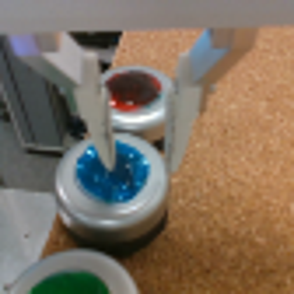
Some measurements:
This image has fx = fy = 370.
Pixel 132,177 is 1.6 inches above the table.
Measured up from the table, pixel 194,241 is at 0.0 inches.
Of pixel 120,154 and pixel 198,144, pixel 198,144 is lower.
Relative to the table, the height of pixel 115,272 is 1.4 inches.
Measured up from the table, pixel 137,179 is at 1.6 inches.
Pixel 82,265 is 1.4 inches above the table.
